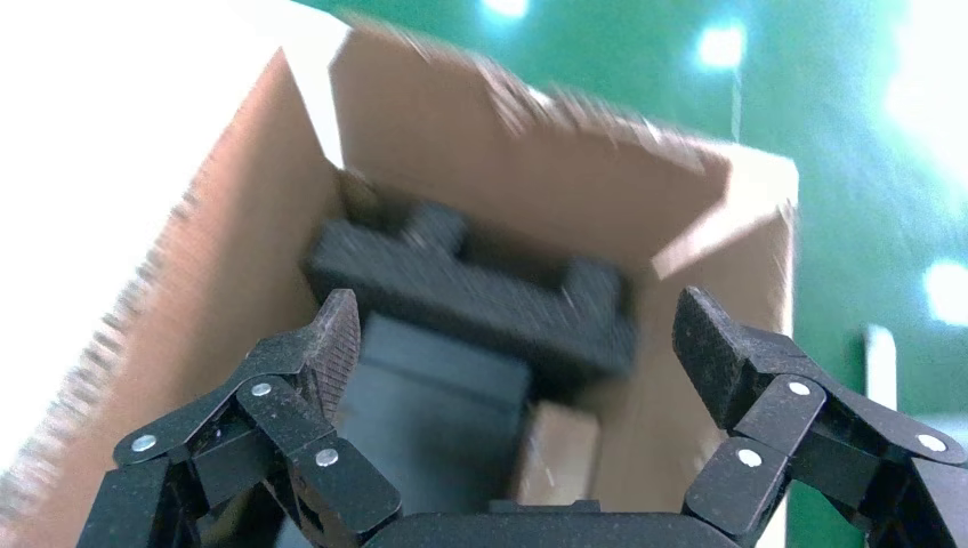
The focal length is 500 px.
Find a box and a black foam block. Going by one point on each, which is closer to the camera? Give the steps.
Box: at (559, 451), depth ≈ 43.7 cm
Black foam block: at (480, 291), depth ≈ 39.7 cm
Compare the depths: 39.7 < 43.7
Closer: black foam block
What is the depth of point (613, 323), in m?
0.403
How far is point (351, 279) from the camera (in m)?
0.389
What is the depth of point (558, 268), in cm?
45.3
